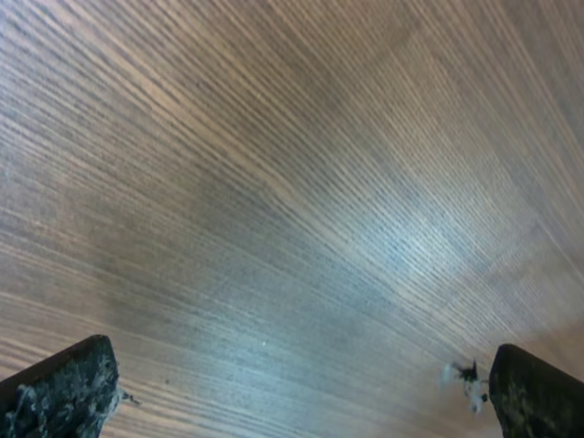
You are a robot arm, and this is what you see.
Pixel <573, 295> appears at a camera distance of 12 inches.
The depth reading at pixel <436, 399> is 13 inches.
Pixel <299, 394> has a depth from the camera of 10 inches.
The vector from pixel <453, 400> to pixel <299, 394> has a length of 6 inches.
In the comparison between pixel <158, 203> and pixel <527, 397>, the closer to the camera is pixel <527, 397>.
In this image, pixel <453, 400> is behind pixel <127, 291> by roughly 6 inches.
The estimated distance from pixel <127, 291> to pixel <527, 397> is 6 inches.
